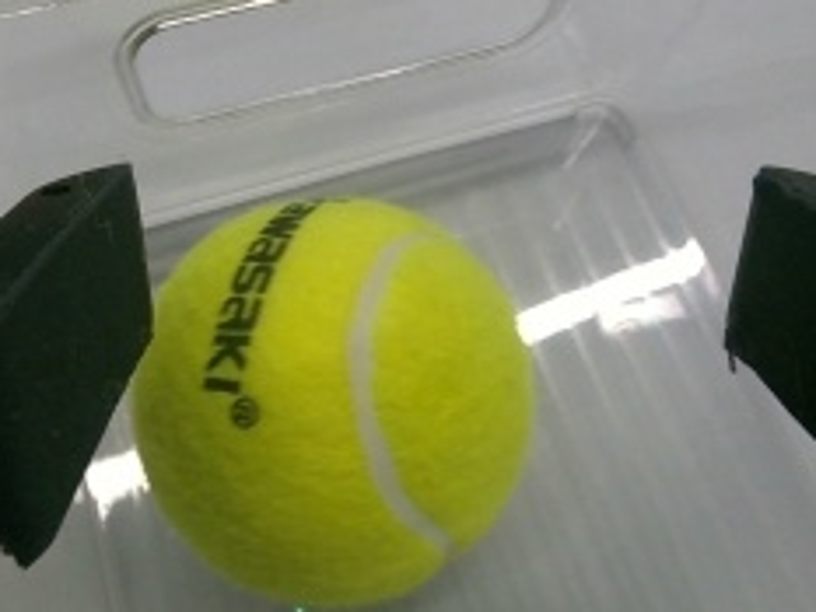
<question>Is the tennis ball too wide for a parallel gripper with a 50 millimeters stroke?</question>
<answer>yes</answer>
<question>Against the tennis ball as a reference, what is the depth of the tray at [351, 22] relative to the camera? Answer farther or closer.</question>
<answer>farther</answer>
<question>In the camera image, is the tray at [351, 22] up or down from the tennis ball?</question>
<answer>up</answer>
